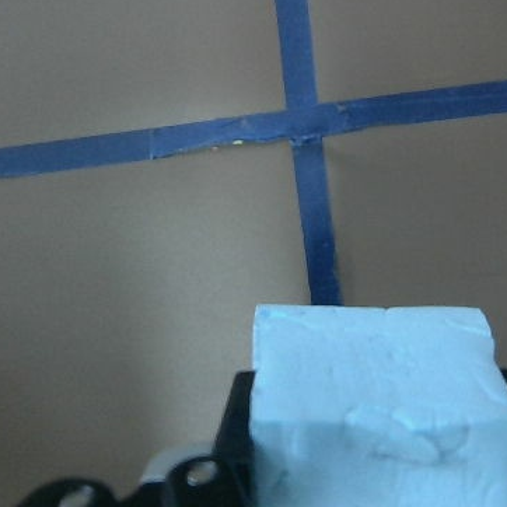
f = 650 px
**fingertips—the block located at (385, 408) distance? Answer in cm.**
3.7

